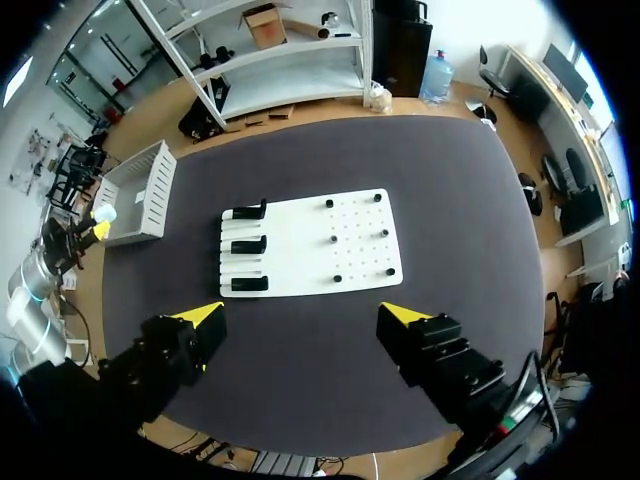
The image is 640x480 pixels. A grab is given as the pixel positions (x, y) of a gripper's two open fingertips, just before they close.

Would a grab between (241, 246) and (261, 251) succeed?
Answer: No

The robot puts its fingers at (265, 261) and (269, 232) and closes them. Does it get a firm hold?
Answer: Yes

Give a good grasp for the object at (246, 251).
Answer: [[253, 236], [253, 260]]

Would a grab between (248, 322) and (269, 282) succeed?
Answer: No

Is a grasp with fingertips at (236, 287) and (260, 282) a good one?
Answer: No

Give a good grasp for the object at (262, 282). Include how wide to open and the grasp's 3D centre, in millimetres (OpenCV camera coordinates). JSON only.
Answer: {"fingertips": [[253, 272], [254, 298]], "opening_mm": 42, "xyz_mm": [-84, 82, 320]}

